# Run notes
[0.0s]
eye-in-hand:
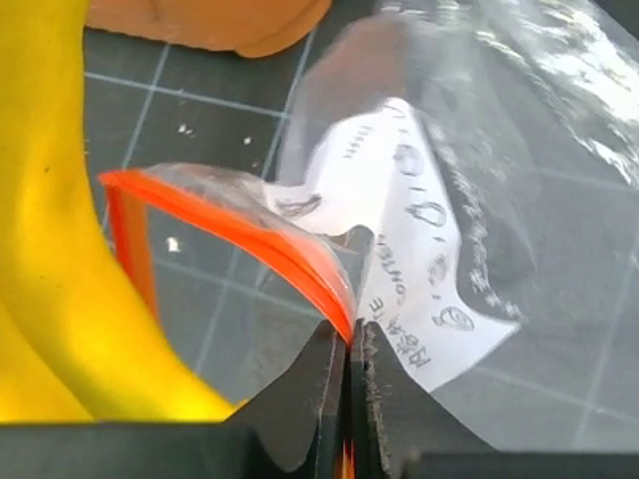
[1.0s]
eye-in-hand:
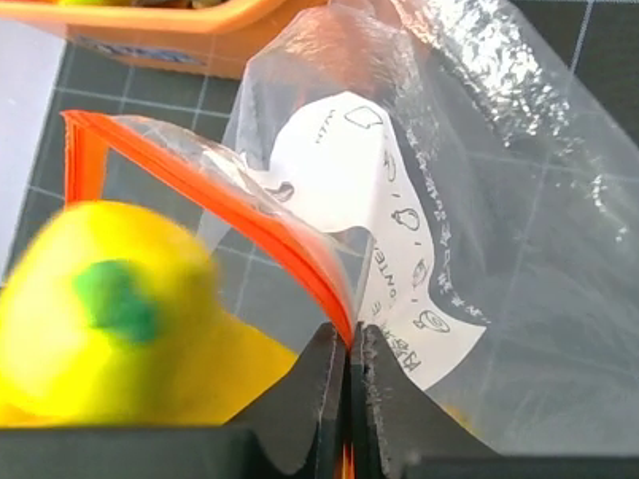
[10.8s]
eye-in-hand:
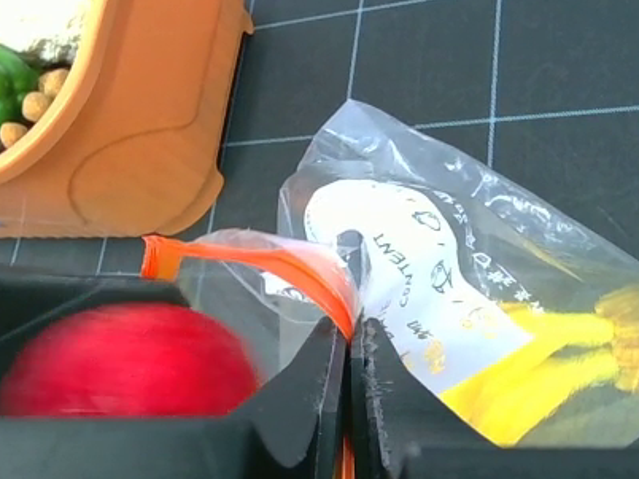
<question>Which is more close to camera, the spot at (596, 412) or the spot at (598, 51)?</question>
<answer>That would be the spot at (596, 412).</answer>
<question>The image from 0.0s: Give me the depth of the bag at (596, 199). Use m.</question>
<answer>Somewhere near 0.309 m.</answer>
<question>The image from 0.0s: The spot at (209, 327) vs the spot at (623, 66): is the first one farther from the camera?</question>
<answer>yep</answer>
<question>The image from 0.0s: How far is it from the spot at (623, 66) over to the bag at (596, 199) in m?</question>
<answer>About 0.071 m.</answer>
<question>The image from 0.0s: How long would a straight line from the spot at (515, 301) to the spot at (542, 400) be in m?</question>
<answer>About 0.051 m apart.</answer>
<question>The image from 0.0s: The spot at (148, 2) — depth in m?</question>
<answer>That's 0.325 m.</answer>
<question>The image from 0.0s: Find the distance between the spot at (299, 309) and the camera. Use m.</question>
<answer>Roughly 0.357 m from the viewpoint.</answer>
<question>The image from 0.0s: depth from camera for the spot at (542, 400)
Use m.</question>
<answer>It's about 0.298 m away.</answer>
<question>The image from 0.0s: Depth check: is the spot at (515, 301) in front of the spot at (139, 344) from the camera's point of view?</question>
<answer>nope</answer>
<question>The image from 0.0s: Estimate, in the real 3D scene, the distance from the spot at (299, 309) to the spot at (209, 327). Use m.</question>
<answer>Roughly 0.059 m.</answer>
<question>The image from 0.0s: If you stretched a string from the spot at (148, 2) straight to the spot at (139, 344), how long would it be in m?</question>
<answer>I get 0.237 m.</answer>
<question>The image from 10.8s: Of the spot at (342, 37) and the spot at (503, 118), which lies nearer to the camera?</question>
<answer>The spot at (503, 118) is nearer.</answer>
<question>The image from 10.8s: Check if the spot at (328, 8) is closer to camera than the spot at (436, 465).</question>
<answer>nope</answer>
